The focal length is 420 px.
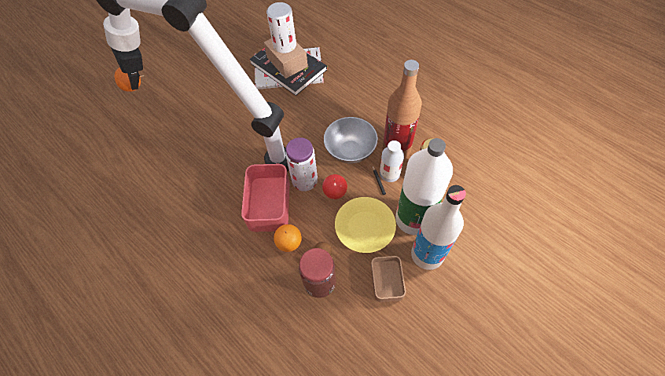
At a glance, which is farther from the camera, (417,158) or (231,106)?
(231,106)

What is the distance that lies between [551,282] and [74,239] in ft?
3.683

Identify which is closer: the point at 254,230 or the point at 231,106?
the point at 254,230

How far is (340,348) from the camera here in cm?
88.8

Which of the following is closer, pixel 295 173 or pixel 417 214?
pixel 417 214

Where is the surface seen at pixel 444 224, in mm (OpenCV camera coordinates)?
(207, 67, 779)

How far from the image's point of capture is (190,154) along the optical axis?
1140 mm

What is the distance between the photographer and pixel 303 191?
1.073 meters

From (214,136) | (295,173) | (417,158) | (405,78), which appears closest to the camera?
(417,158)

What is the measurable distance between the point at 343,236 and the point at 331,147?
0.252m

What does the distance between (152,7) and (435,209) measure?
638 mm

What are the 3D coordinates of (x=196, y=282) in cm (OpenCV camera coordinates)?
(-31.2, 21.7, 96.6)

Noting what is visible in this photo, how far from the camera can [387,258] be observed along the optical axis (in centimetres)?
95.8

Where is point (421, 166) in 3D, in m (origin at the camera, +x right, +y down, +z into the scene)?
(0.167, -0.041, 0.789)

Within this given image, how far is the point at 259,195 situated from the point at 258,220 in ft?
0.383

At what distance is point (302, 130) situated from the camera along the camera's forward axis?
1166 millimetres

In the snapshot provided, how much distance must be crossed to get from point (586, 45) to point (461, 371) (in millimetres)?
1046

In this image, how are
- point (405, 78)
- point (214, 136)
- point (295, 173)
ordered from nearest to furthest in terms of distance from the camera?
point (405, 78) < point (295, 173) < point (214, 136)

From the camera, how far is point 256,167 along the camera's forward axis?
1.047m

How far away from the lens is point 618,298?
0.919m

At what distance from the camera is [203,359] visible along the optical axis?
886 mm

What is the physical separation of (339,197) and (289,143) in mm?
184

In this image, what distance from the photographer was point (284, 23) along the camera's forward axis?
110.5 centimetres
